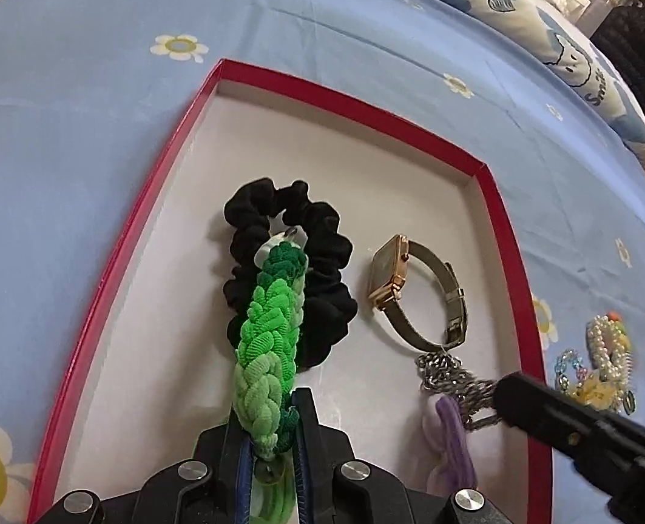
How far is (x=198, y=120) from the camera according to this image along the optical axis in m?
0.21

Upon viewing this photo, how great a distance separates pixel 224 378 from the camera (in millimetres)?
137

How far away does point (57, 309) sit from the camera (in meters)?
0.12

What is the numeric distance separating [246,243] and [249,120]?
0.11 meters

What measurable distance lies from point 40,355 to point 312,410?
0.343 ft

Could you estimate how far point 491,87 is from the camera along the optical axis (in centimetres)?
46.1

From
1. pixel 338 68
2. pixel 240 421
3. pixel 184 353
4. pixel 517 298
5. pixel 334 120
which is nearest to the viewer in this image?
pixel 240 421

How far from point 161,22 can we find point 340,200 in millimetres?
238

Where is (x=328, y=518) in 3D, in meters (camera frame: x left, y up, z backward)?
(-0.003, -0.052, -0.063)

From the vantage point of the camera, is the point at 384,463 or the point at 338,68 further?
the point at 338,68

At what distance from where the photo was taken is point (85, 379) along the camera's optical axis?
4.18 inches

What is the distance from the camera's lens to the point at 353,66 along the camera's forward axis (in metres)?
0.32

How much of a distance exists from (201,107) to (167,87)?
0.04 m

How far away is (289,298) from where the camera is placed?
0.13 m

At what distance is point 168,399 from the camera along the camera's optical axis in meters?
0.12

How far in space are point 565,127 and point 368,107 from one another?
1.816 ft

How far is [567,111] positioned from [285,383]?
0.88 m

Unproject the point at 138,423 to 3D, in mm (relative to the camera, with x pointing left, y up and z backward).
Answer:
(65, -57, -113)

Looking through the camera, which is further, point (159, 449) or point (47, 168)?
point (47, 168)

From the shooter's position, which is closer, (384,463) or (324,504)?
(324,504)

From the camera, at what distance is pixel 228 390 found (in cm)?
13.5

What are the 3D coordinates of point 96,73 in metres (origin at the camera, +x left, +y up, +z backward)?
(0.150, 0.138, -0.203)

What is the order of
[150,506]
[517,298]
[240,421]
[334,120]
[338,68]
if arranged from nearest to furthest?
1. [150,506]
2. [240,421]
3. [517,298]
4. [334,120]
5. [338,68]
